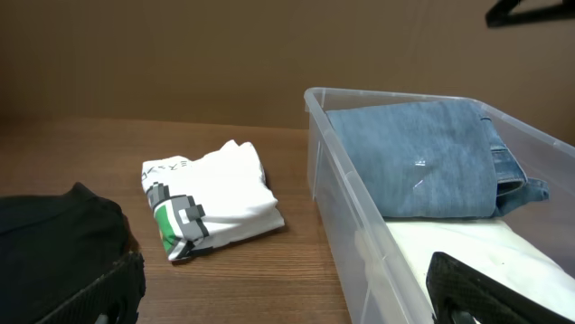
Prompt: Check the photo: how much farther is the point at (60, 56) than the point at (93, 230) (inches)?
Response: approx. 9.8 inches

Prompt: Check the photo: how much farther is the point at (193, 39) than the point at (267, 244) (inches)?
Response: approx. 7.4 inches

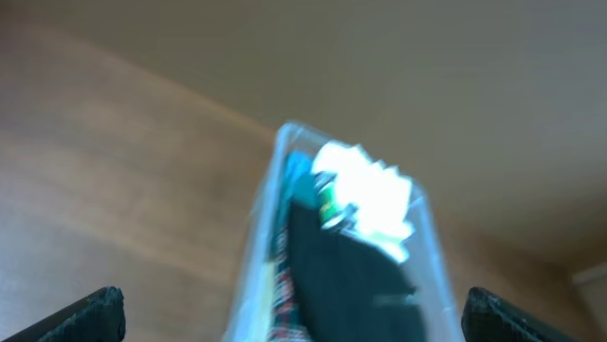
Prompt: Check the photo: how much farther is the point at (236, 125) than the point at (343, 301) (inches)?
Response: approx. 13.2 inches

